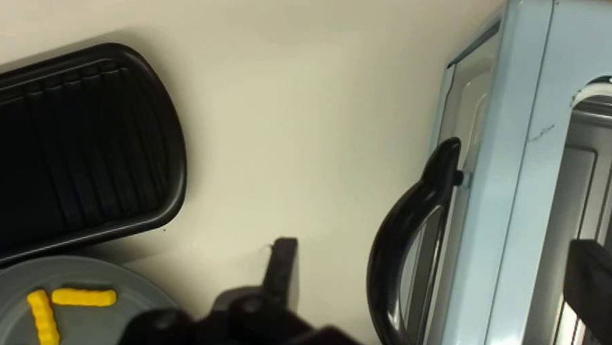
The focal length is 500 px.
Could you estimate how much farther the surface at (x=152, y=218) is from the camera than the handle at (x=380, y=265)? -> The surface at (x=152, y=218) sits 172 millimeters further back.
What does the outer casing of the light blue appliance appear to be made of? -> Painted metal
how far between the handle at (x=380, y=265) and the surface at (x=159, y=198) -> approx 258 millimeters
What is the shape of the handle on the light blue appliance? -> The handle is curved, like a bow.
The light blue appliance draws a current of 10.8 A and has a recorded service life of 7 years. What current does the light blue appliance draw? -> 10.8 A
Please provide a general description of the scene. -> The photo looks down on a pale surface, with a light blue appliance resembling a toaster oven on the right. A black ridged tray and a grey plate holding yellow pieces are on the left. Dark parts, probably belonging to the gripper, appear at the bottom and right edges.
